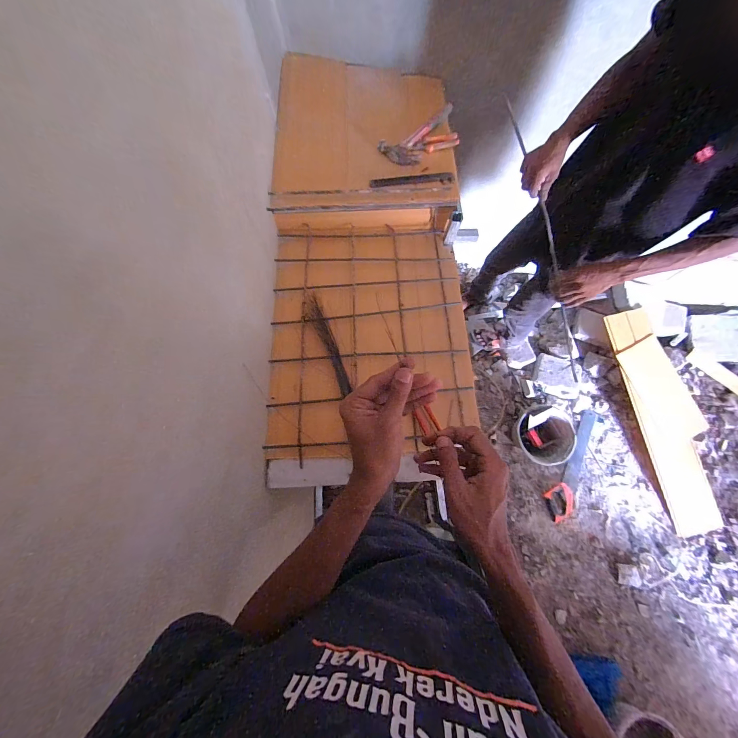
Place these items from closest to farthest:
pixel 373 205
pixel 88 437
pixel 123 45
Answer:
pixel 88 437 < pixel 123 45 < pixel 373 205

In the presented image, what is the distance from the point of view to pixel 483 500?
1.112 ft

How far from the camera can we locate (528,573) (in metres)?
1.38

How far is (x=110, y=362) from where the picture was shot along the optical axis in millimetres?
325

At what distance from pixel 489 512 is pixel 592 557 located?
1.57 metres

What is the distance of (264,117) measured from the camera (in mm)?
930

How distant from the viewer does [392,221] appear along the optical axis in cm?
98.6

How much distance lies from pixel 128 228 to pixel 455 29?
4.135 feet

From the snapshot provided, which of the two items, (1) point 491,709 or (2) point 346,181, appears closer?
(1) point 491,709

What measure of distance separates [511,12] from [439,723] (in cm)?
155.9

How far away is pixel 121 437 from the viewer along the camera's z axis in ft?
1.11

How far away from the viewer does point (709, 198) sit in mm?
640

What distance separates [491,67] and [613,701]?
2.50m

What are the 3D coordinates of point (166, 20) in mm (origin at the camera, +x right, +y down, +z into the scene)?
(-300, -515, 463)

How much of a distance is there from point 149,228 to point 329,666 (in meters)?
0.49

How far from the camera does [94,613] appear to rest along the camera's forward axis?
304 mm

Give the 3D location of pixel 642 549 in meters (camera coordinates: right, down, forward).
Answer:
(1.250, 0.824, 1.432)

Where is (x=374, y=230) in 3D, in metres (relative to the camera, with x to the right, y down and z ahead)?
(0.016, -0.433, 0.978)

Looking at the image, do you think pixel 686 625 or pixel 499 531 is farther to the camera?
pixel 686 625

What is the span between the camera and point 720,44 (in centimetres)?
52.0

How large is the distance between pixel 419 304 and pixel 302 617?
2.474ft

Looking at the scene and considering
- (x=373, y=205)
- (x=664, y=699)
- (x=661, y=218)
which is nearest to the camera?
(x=661, y=218)

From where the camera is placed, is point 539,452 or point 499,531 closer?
point 499,531
